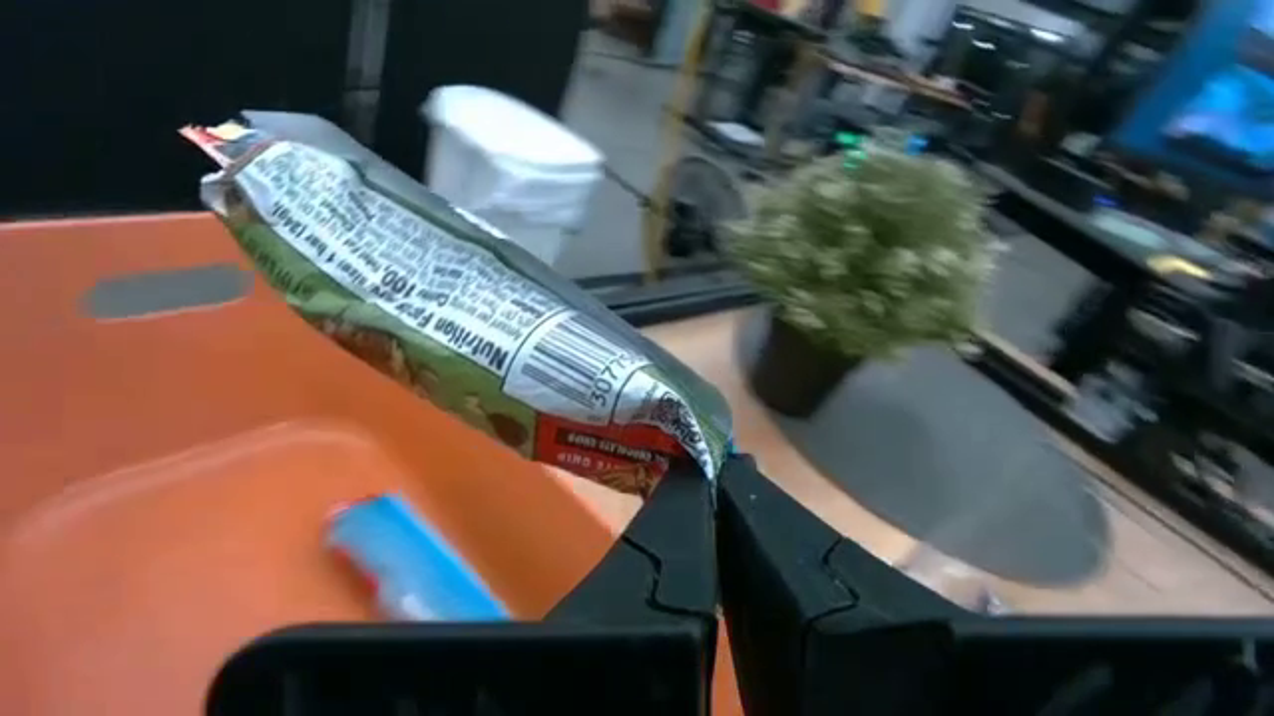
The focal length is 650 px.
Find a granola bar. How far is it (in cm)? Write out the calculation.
Location: (446, 317)
Opposite edges: (399, 379), (494, 231)
Size in the image = sqrt((494 - 399)^2 + (379 - 231)^2) = 176 px
Actual size ≈ 3.2 cm
Distance = focal length * actual size / size in the image = 650 * 3.2 / 176 = 11.8 cm
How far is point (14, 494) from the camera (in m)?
0.258
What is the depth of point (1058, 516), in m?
0.563
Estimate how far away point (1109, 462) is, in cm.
69.1
